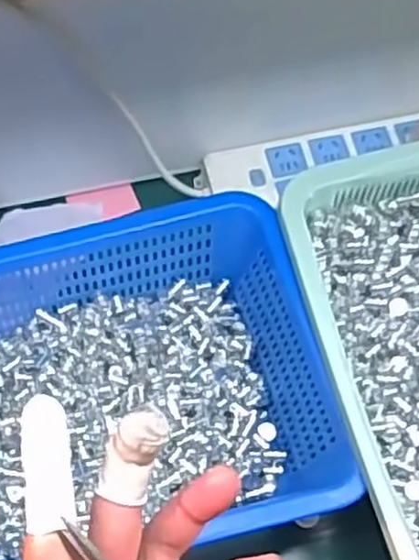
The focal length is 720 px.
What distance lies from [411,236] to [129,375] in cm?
25.7

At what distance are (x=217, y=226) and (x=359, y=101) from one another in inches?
11.64

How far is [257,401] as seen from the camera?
0.62 m

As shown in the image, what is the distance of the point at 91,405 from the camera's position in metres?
0.59

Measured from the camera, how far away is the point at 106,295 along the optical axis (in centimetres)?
63.8

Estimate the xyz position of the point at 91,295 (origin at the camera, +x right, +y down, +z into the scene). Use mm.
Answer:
(-104, 14, 635)

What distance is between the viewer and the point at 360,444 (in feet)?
1.68

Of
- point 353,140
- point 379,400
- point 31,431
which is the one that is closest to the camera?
point 31,431

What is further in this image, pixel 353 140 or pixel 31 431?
pixel 353 140

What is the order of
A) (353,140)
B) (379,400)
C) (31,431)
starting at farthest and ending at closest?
(353,140), (379,400), (31,431)

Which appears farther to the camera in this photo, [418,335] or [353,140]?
[353,140]

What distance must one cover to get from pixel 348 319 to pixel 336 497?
0.16m

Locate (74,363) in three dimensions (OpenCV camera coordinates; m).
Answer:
(-0.115, 0.071, 0.608)

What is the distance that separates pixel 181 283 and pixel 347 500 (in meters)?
0.24

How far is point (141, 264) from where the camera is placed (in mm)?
645

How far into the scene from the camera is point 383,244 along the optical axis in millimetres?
633

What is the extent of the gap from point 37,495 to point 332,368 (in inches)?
12.19

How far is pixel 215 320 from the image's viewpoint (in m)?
0.64

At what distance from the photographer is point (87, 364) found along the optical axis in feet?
2.00

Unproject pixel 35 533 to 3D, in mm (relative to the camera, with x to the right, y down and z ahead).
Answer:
(-67, 98, 262)

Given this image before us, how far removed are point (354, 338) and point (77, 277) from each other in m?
0.24

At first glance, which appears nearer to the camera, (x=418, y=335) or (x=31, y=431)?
(x=31, y=431)

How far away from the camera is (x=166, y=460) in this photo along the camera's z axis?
562mm
